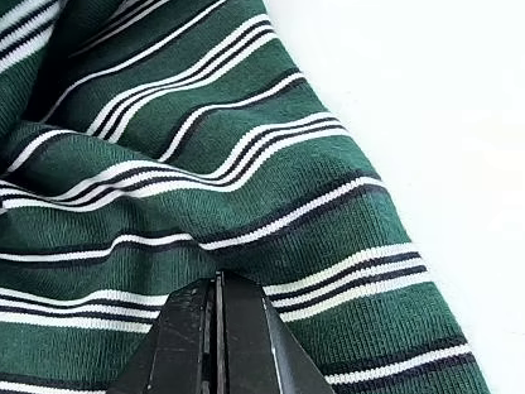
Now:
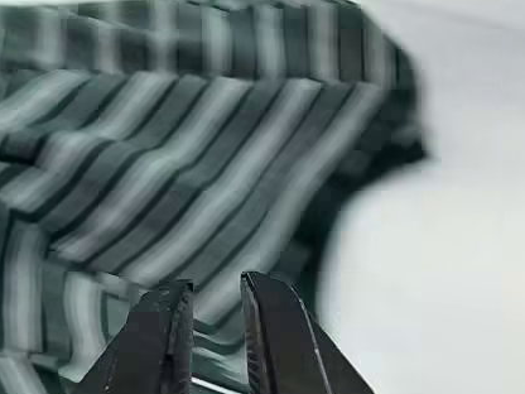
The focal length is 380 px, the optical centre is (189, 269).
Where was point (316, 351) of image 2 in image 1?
on the gripper
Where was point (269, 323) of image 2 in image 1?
on the gripper
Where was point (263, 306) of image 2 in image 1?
on the gripper
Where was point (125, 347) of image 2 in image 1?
on the gripper
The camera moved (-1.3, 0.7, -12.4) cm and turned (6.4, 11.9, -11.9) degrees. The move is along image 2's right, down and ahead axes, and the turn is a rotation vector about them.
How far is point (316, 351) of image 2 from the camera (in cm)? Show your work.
Match in image 1: it moves with the camera, so can't triangulate
Estimated depth ≈ 6.5 cm
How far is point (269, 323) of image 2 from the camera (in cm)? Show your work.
Match in image 1: it moves with the camera, so can't triangulate
Estimated depth ≈ 7.0 cm
